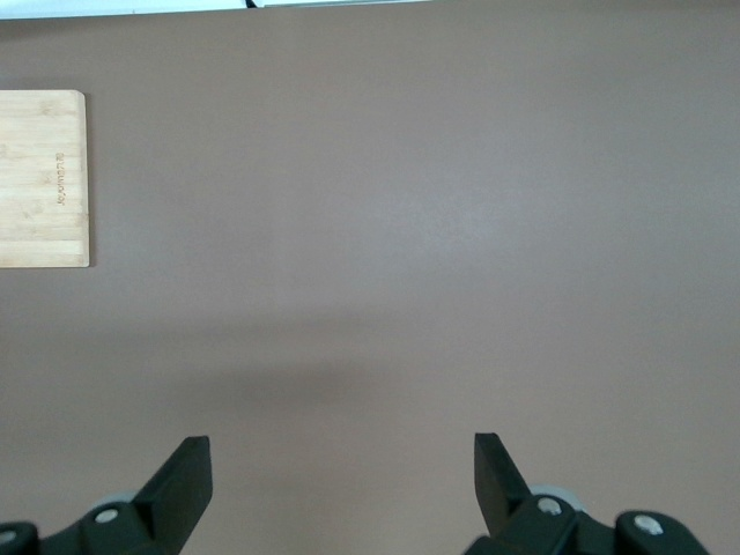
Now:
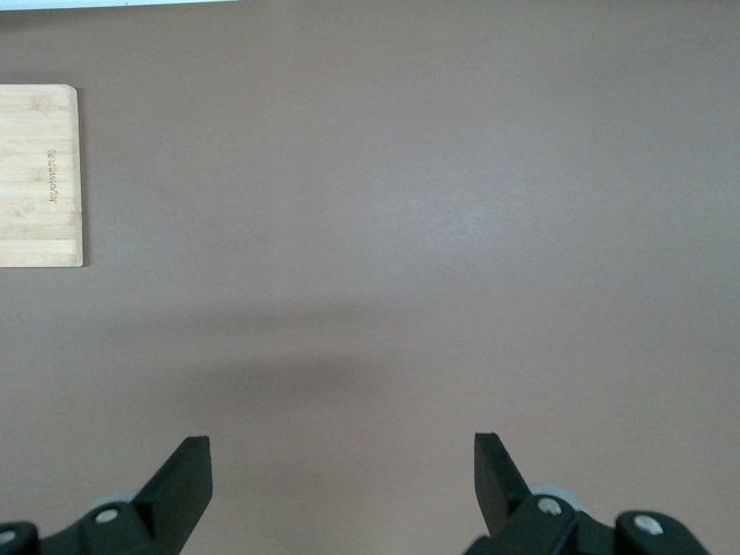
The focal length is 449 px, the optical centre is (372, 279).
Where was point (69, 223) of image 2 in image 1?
[76, 224]
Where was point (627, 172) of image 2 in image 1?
[620, 175]
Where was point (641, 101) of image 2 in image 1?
[633, 105]
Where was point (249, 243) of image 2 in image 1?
[251, 244]
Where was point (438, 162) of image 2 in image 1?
[436, 165]
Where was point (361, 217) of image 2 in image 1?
[361, 219]
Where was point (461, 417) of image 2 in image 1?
[460, 415]
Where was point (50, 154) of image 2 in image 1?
[58, 157]
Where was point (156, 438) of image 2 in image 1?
[160, 436]
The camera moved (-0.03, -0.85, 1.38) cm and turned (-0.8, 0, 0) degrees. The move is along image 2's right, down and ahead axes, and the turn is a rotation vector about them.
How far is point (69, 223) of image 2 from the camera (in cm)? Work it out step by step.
Match in image 1: (76, 224)
Lens distortion: small
Corrected for the turn = (76, 224) rotated by (0.8, 0, 0) degrees = (75, 218)
Shift in x = 75 - 69 = 6 px, too small to triangulate
Estimated depth: about 59.0 cm
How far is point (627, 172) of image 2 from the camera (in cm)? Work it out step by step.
Match in image 1: (620, 175)
Lens distortion: small
Corrected for the turn = (620, 175) rotated by (0.8, 0, 0) degrees = (621, 168)
Shift in x = 621 - 627 = -6 px, too small to triangulate
Estimated depth: about 58.7 cm
